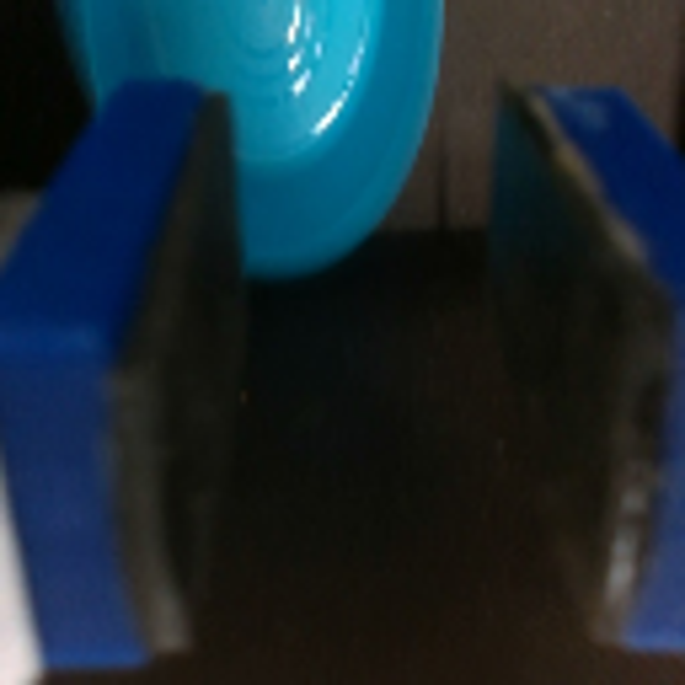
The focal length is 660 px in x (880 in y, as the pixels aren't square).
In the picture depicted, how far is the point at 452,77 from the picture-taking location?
0.508 meters

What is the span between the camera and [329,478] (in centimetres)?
51.1

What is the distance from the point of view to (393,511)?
50.4 centimetres

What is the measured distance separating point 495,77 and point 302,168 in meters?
0.156

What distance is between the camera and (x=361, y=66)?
50.1 centimetres

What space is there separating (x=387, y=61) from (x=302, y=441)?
22.6 cm

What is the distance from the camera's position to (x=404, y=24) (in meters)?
0.485

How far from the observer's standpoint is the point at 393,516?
0.502 metres

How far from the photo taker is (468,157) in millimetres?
524

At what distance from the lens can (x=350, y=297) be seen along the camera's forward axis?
54.7 cm

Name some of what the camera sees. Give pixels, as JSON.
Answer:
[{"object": "blue bowl", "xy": [297, 120]}]

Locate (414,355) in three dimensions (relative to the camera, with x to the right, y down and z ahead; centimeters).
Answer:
(5.8, 0.9, 53.7)

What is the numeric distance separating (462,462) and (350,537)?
97mm

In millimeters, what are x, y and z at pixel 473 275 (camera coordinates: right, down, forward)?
(107, -40, 542)

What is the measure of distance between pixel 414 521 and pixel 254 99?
0.893 ft
